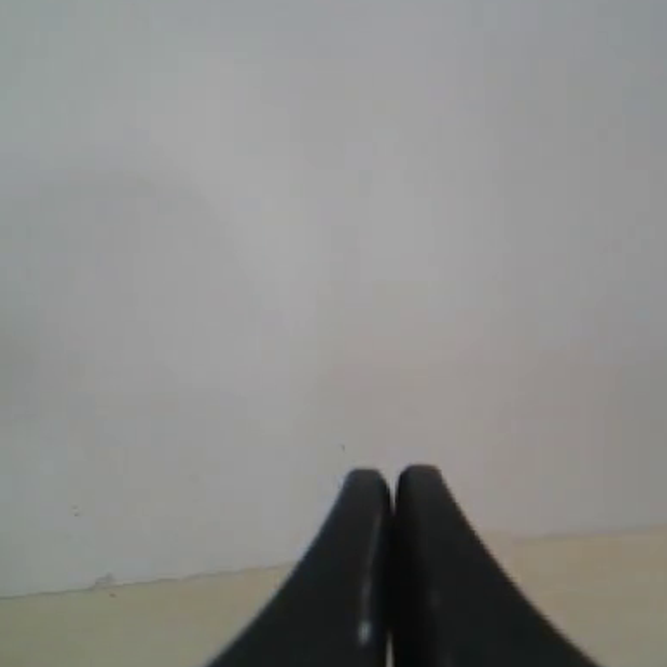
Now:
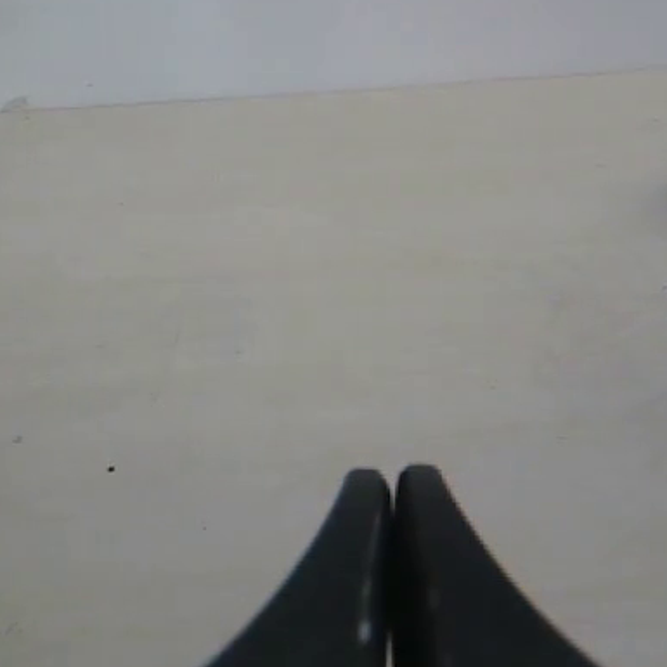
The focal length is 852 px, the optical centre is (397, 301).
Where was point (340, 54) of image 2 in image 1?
hidden
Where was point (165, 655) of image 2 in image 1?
out of view
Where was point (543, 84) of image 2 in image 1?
[579, 540]
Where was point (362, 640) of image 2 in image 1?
on the gripper
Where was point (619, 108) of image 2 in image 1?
[653, 567]
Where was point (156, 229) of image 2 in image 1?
out of view
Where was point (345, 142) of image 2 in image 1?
hidden
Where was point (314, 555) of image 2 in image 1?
on the gripper
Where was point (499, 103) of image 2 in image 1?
[541, 563]
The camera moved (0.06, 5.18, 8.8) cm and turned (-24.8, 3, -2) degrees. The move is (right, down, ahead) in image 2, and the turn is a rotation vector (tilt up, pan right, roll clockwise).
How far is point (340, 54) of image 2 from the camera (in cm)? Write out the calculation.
Same point in image 1: hidden, so can't triangulate
Estimated depth ≈ 64.4 cm
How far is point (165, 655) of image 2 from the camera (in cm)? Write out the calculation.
Same point in image 1: out of view, so can't triangulate
Estimated depth ≈ 28.7 cm
